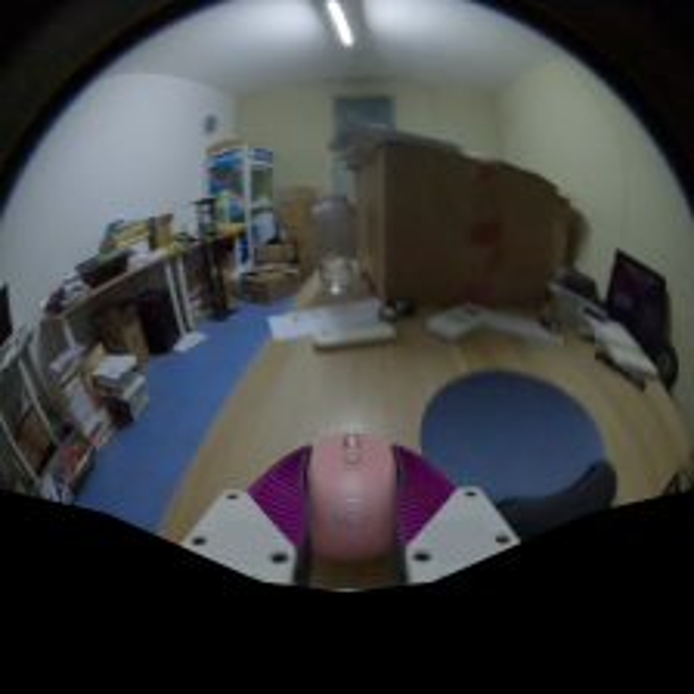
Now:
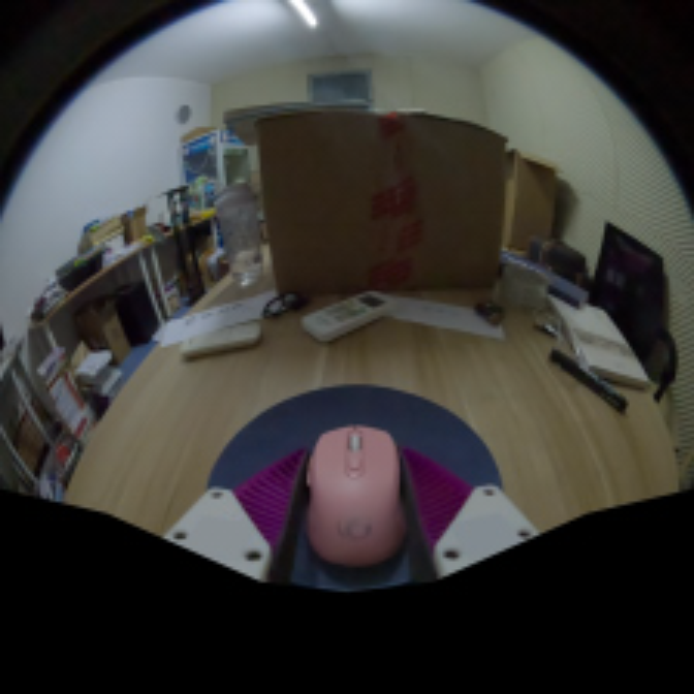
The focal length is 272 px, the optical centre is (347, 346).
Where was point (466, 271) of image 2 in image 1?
[527, 293]
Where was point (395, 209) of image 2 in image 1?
[485, 239]
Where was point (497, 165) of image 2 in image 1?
[551, 209]
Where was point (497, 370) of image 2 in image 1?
[568, 362]
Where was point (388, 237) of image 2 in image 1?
[479, 261]
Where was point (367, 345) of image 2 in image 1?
[483, 344]
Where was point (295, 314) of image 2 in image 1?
[411, 319]
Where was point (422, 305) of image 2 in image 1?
[503, 318]
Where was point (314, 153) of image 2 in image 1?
[432, 183]
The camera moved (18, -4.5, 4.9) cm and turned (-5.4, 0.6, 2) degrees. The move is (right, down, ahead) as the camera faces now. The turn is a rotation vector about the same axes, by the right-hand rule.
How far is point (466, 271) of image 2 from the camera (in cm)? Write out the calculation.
Same point in image 1: (527, 293)
Lens distortion: too large to triangulate
Depth by eye ≈ 44.9 cm
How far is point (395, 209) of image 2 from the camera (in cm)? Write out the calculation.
Same point in image 1: (485, 239)
Lens distortion: too large to triangulate
Depth by eye ≈ 37.6 cm
